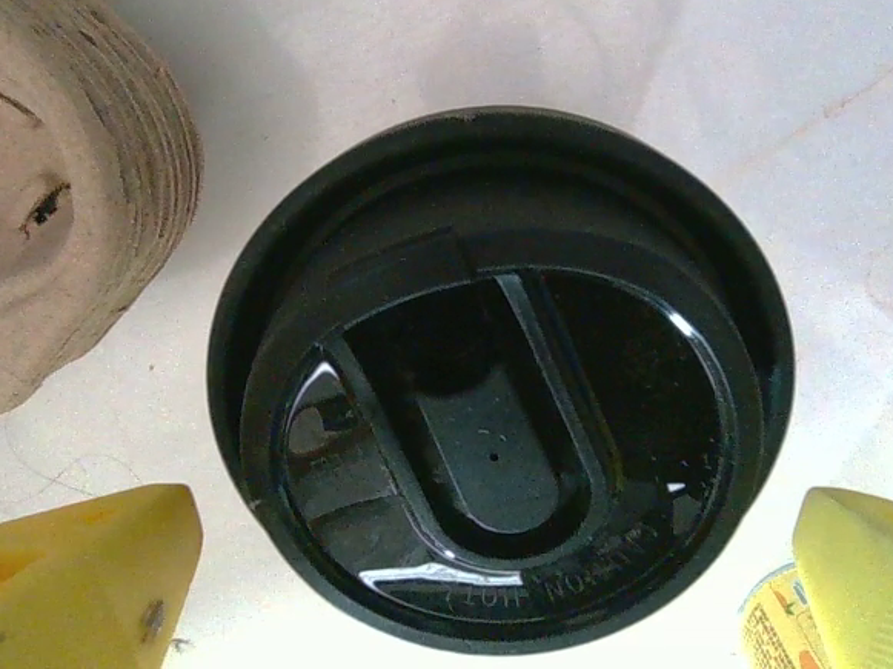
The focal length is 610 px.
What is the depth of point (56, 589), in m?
0.07
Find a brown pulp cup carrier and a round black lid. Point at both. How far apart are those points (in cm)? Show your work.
Brown pulp cup carrier: pixel (100, 146), depth ≈ 11.3 cm
Round black lid: pixel (500, 357), depth ≈ 8.3 cm
Difference across the image ≈ 8.3 cm
Depth difference = 11.3 - 8.3 = 3.0 cm
Straight-line distance = sqrt(difference across the image^2 + depth difference^2) = sqrt(8.3^2 + 3.0^2) = 8.8 cm
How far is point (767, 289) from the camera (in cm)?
9.6
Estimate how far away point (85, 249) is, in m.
0.12
